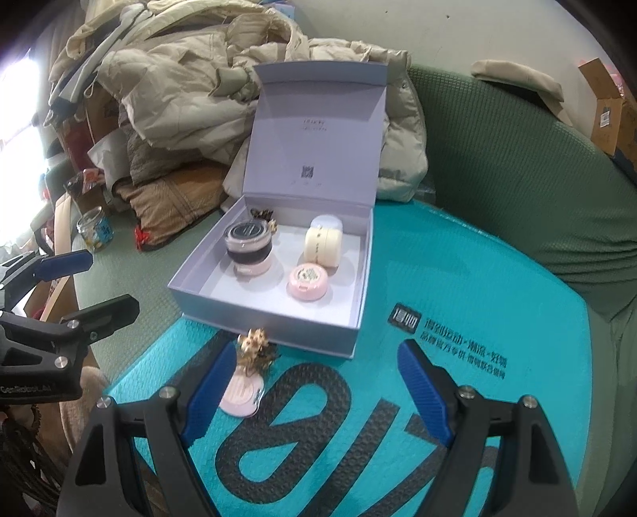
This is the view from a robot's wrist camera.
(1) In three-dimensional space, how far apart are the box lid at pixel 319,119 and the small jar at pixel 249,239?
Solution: The distance is about 22.9 centimetres.
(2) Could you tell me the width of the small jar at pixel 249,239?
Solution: Somewhere near 6.0 centimetres.
